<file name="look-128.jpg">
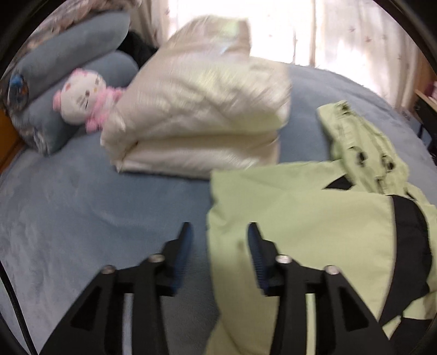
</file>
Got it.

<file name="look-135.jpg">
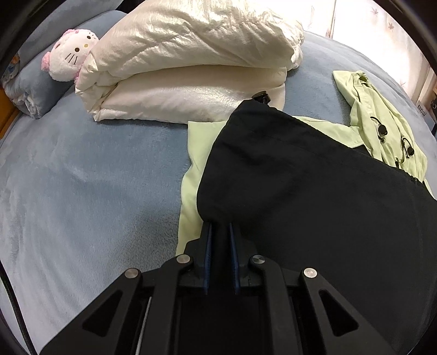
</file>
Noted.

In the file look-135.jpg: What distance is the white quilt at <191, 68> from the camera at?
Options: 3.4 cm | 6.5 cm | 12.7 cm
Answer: 12.7 cm
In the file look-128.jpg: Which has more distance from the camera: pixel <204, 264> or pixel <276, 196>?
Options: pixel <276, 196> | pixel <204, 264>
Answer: pixel <276, 196>
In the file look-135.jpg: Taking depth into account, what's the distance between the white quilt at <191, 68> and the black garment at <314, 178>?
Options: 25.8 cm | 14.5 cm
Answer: 14.5 cm
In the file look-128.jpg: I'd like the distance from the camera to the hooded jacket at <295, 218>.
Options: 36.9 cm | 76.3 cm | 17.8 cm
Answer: 17.8 cm
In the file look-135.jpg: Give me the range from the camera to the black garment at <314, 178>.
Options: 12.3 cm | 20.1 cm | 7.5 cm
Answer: 12.3 cm
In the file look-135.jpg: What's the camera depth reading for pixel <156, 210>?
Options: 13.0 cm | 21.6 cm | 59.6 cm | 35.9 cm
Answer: 13.0 cm
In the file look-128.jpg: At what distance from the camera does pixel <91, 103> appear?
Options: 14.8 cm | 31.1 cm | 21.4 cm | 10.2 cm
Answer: 31.1 cm
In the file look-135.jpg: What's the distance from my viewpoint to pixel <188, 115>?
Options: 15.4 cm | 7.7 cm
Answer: 15.4 cm
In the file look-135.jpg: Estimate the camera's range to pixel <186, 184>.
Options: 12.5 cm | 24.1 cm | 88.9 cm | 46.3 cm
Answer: 12.5 cm
